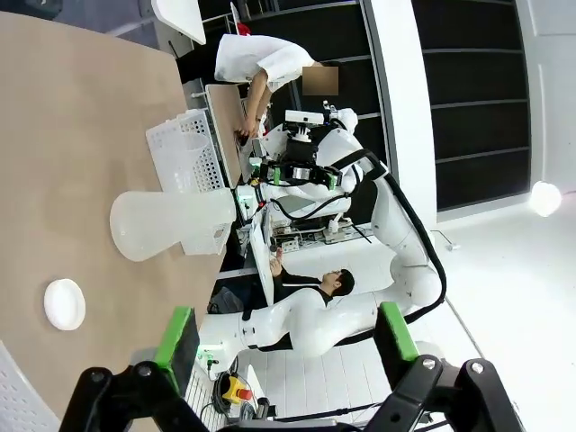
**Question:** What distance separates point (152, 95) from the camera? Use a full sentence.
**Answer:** Point (152, 95) sits 607 mm from the camera.

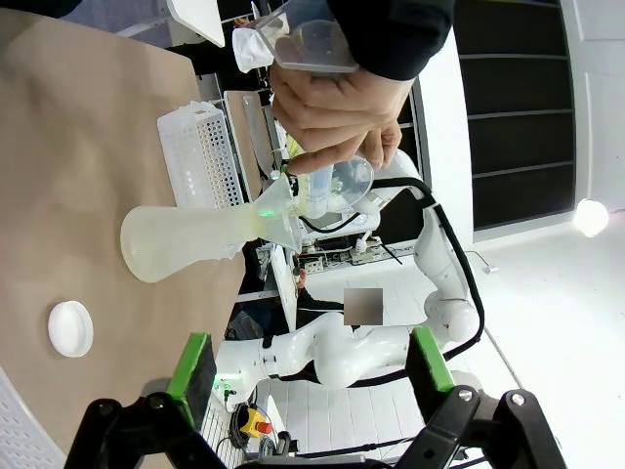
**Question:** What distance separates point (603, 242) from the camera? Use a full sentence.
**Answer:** Point (603, 242) sits 3930 mm from the camera.

